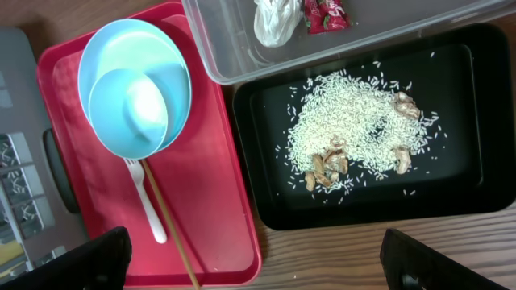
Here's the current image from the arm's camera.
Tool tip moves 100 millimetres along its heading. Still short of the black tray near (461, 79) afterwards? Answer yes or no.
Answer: Yes.
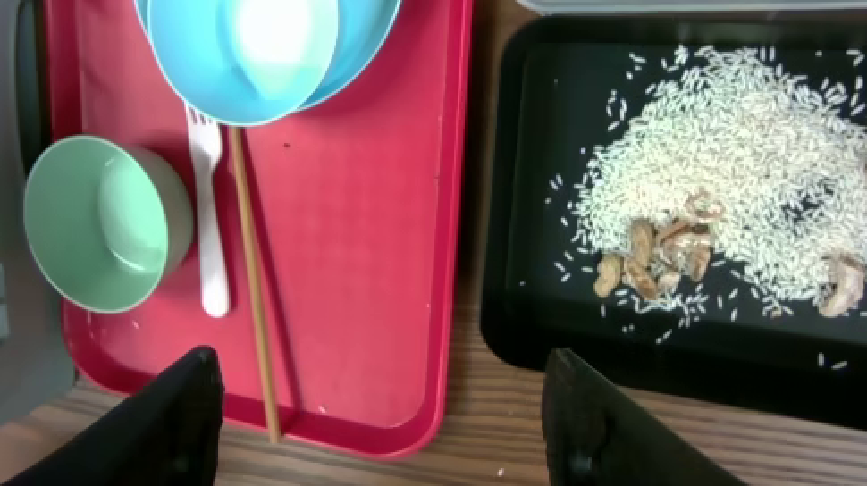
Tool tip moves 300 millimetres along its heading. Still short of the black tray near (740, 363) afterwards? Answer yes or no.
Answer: No.
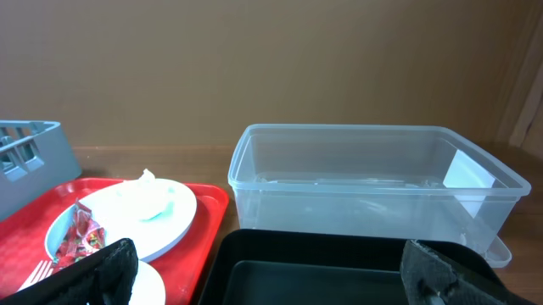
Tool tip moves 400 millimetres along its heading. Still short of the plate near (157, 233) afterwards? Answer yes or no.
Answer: No.
